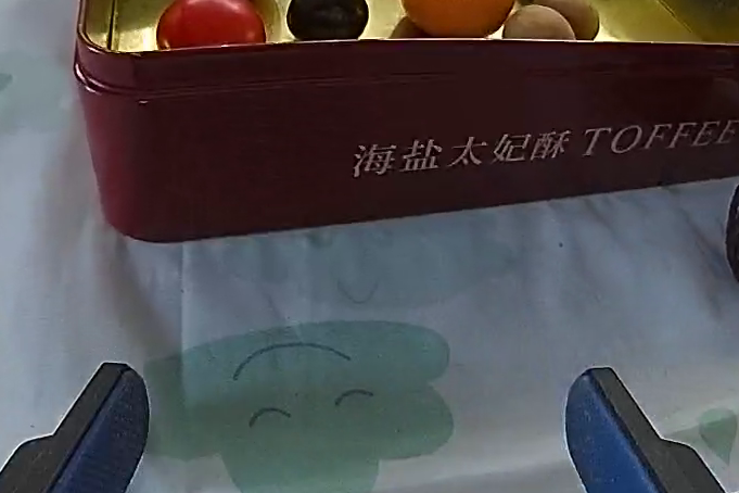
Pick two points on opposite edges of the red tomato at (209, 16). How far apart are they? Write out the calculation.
Physical size ≈ 2.9 cm
Edge pixels: (159, 19), (260, 14)
Apparent size = √((260 - 159)² + (19 - 14)²) = 101 px
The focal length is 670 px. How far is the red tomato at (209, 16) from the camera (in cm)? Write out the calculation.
Depth = focal length · physical size / apparent size = 670 · 2.9 / 101 = 19.2 cm
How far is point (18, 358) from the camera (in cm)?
12.5
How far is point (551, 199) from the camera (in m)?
0.178
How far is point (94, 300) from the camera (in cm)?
13.8
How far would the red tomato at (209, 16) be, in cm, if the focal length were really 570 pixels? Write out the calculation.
Depth = focal length · physical size / apparent size = 570 · 2.9 / 101 = 16.4 cm
